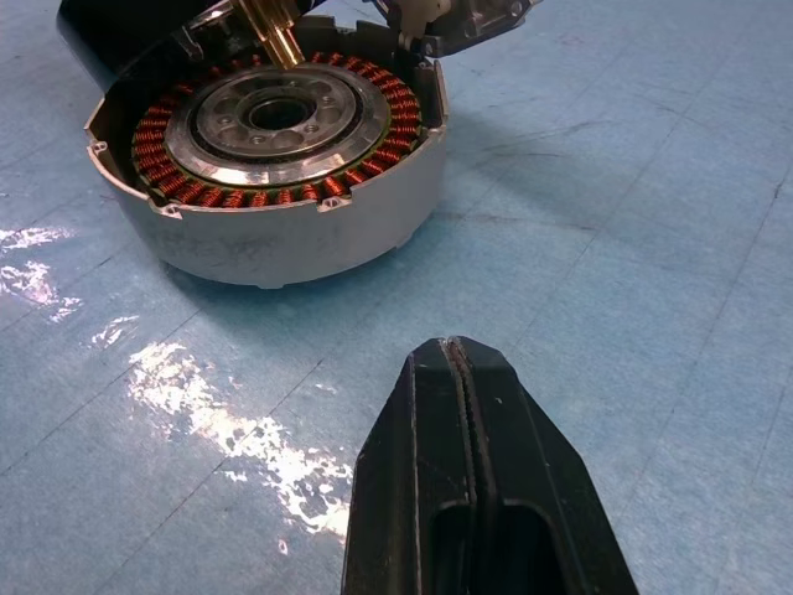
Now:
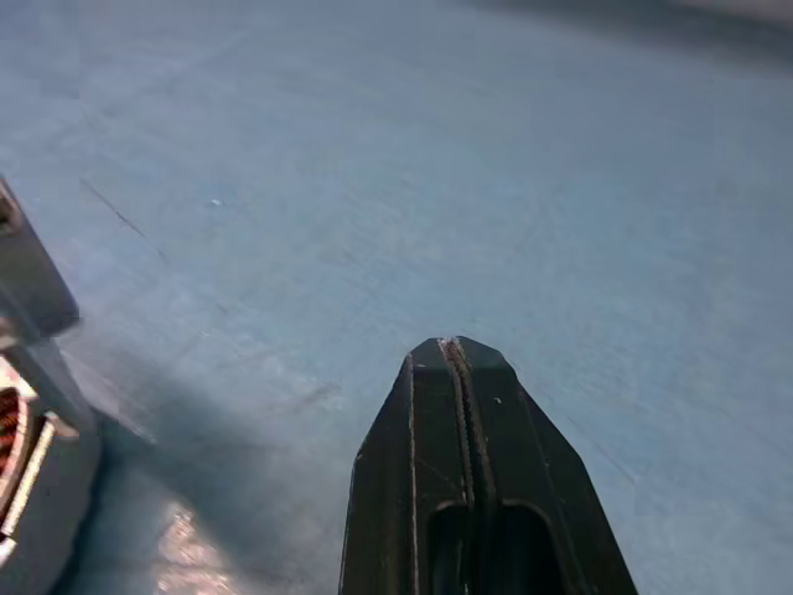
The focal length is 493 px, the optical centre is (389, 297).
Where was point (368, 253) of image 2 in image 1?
[596, 39]
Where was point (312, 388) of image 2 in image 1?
[575, 122]
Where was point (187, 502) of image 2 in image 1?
[493, 184]
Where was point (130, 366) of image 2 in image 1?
hidden
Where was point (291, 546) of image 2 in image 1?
[589, 212]
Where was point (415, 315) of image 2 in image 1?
[654, 80]
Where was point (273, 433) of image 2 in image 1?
[550, 147]
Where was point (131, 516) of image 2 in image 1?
[451, 189]
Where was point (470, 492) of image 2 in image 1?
on the gripper
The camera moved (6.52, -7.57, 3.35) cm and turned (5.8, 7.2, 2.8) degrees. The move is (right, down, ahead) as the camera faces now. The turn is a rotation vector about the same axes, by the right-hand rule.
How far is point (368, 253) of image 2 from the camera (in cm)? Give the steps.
Same point in image 1: (596, 39)
Lens distortion: small
With the camera's turn undone = (596, 39) rotated by (-5.8, -7.2, -2.8) degrees = (509, 101)
Parallax in y = 101 - 253 = -152 px
Pixels from centre = 101 - 297 = -196 px
Depth = (focal length × move down - pixels from centre × move ahead) / parallax = (493 × (-7.57) - (-196) × 3.35) / (-152) = (-3732.01 - (-656.6)) / (-152) = -3075.41 / (-152) = 20.2 cm
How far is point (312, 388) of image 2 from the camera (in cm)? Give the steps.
Same point in image 1: (575, 122)
Lens distortion: small
With the camera's turn undone = (575, 122) rotated by (-5.8, -7.2, -2.8) degrees = (496, 175)
Parallax in y = 175 - 388 = -213 px
Pixels from centre = 175 - 297 = -122 px
Depth = (focal length × move down - pixels from centre × move ahead) / parallax = (493 × (-7.57) - (-122) × 3.35) / (-213) = (-3732.01 - (-408.7)) / (-213) = -3323.31 / (-213) = 15.6 cm
